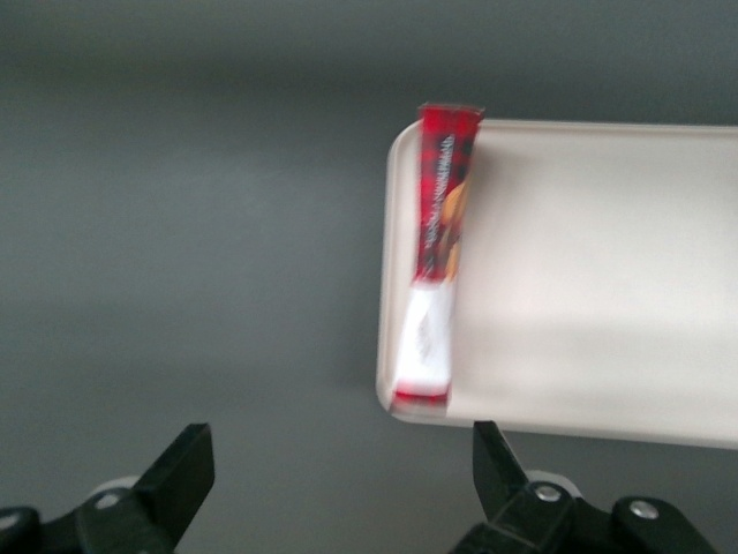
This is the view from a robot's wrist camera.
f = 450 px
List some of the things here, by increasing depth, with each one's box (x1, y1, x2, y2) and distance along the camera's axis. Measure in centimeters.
red white snack stick: [392, 104, 483, 410]; 30.8 cm
white rectangular tray: [377, 120, 738, 448]; 39.4 cm

